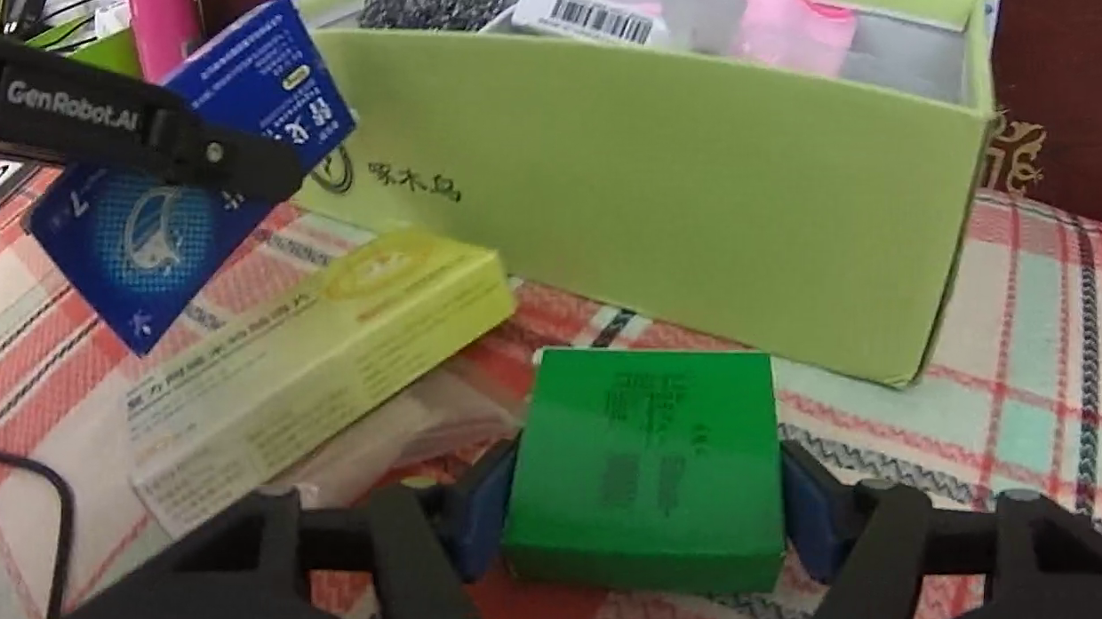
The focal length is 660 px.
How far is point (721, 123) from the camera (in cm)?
15.9
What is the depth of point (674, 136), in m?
0.167
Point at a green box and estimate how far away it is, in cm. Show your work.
Location: (650, 456)
Edges: (516, 468), (780, 473)
Size in the image = √((780 - 516)² + (473 - 468)²) = 264 px
True size ≈ 5.1 cm
Depth = focal length × true size / size in the image = 660 × 5.1 / 264 = 12.7 cm
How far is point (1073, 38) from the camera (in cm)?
23.8
